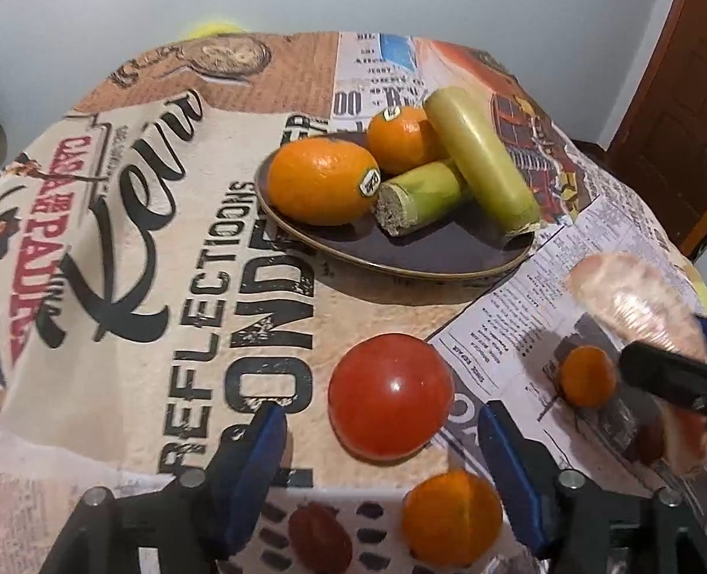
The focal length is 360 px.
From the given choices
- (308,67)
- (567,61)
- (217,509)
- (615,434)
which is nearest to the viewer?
(217,509)

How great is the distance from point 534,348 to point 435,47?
498 millimetres

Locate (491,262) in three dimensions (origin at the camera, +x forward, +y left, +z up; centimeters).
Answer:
(20.0, -8.1, 1.5)

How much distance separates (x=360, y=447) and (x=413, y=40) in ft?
1.875

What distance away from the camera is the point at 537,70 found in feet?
4.279

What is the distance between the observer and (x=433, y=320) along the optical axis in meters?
0.186

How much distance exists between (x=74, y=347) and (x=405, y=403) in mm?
166

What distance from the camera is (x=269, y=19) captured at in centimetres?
93.0

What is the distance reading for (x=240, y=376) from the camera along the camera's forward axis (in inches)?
6.10

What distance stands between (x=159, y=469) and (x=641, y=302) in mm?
212

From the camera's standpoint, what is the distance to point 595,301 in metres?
0.118

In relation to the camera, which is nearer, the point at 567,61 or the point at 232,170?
the point at 232,170

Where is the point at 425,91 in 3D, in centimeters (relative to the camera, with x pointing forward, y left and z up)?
(38.6, -8.2, 23.9)

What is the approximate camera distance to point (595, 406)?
14.7 cm

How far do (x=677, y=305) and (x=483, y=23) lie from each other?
1.496 meters

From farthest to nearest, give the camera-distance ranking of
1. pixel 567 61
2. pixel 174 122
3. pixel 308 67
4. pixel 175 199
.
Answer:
pixel 567 61
pixel 308 67
pixel 174 122
pixel 175 199

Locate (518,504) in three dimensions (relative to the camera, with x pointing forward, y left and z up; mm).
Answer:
(70, -40, -53)

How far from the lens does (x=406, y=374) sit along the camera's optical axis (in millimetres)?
122

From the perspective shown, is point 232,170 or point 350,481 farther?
point 232,170

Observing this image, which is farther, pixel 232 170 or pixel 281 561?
pixel 232 170

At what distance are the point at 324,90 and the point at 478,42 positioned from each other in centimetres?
122.1

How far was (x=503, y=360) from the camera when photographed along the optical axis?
0.172 meters

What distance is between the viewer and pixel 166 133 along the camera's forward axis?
0.834 ft
